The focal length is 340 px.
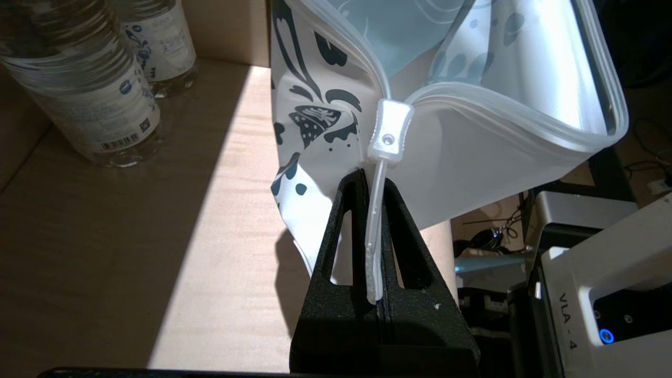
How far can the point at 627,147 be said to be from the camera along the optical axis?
1.375 metres

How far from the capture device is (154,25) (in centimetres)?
26.1

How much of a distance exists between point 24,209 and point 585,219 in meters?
0.590

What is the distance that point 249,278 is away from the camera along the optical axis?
244 mm

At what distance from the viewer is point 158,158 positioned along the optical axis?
289 millimetres

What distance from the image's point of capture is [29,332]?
0.675 feet

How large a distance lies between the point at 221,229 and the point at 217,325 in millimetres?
71

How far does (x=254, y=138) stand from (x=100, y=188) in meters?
0.129

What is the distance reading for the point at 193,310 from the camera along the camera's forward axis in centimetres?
22.7

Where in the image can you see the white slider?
[389,137]

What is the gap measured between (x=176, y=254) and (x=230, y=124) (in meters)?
0.132

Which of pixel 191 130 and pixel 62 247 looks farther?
pixel 191 130

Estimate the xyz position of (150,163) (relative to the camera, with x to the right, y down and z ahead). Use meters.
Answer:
(-0.156, -0.027, 0.285)

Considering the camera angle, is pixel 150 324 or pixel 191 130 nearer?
pixel 150 324

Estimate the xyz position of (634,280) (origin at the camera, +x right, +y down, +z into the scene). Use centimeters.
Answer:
(28.6, 8.0, 32.4)

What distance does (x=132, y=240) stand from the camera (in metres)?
0.247

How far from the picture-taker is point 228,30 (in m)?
0.324

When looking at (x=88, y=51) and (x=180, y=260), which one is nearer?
(x=88, y=51)
